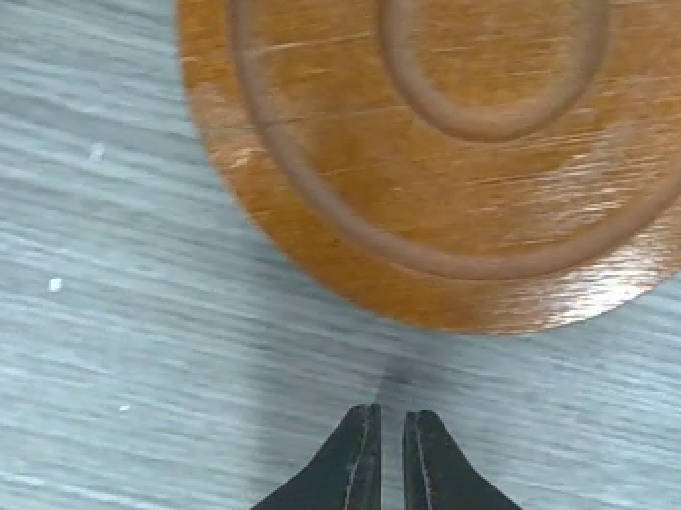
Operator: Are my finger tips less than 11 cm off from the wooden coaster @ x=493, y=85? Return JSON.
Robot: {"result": true}
